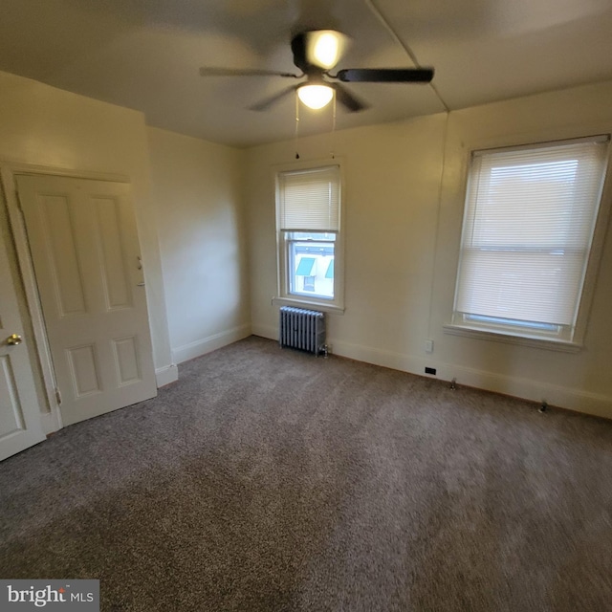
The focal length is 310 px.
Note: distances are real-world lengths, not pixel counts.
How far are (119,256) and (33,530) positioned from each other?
1.90 meters

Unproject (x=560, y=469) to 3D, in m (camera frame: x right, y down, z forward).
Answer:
(1.70, 1.09, 2.09)

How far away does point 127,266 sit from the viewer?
2.71 metres

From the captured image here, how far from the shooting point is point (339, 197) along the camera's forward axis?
353 centimetres

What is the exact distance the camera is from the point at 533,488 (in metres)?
1.94

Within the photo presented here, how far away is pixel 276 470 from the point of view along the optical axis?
2.07m

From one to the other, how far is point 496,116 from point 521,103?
18cm

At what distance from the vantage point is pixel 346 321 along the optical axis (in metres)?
3.80

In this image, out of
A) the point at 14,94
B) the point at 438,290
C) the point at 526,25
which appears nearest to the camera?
the point at 526,25

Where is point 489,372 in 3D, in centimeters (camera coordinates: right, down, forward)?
(177, 64, 304)

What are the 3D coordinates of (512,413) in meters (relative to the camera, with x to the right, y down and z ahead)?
(1.79, 0.93, 2.72)

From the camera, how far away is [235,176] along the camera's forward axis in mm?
4125

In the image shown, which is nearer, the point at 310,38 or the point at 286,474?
the point at 310,38

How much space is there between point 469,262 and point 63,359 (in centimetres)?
360

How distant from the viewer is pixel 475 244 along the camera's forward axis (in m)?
2.91

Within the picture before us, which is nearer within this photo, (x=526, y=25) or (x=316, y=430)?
(x=526, y=25)

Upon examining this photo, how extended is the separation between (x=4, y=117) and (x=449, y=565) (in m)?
3.71

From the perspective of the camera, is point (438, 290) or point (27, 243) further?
point (438, 290)

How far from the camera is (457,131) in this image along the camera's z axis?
2797 millimetres

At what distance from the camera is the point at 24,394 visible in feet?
7.35

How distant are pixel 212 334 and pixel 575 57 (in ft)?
13.4

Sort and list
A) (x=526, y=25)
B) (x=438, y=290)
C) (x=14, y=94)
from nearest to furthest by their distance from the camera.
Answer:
(x=526, y=25) < (x=14, y=94) < (x=438, y=290)

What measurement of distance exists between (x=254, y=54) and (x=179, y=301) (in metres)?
2.60
